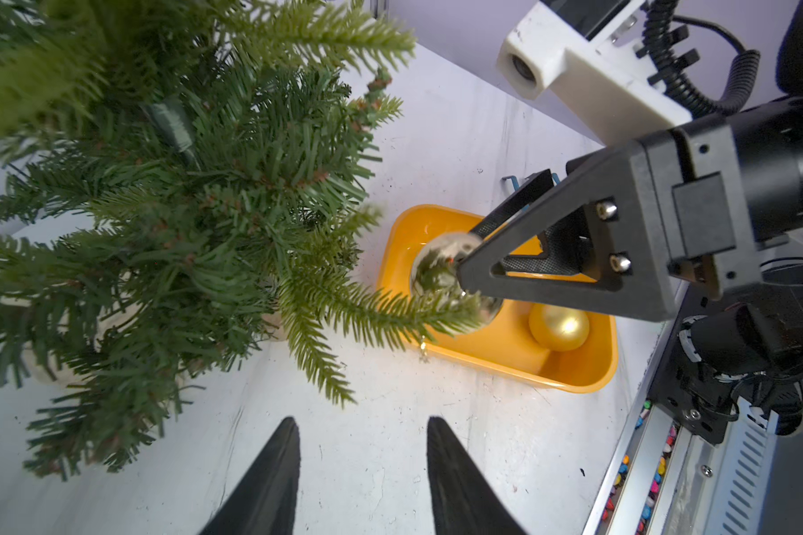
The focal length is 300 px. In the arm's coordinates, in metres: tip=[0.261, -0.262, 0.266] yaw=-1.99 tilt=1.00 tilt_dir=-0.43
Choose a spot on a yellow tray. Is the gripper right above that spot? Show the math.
Yellow tray: at (501, 348)
Spot straight below the gripper: (363, 446)
Error right in the image ≈ 0.163 m
Error up in the image ≈ 0.094 m
Image right, in the arm's axes = (cos(yaw), sin(yaw)) = (cos(-1.99), sin(-1.99)) = (-0.407, -0.913)
Image up, in the arm's axes = (-sin(yaw), cos(yaw)) = (0.913, -0.407)
Move = error right * image right + error up * image up = 0.163 * (-0.407, -0.913) + 0.094 * (0.913, -0.407) = (0.019, -0.187) m
New position = tip + move = (0.261, -0.262) + (0.019, -0.187) = (0.280, -0.449) m
Distance to move = sqrt(0.019^2 + (-0.187)^2) = 0.188 m
Lined up (within 0.02 m)? 0.188 >= 0.02, so no
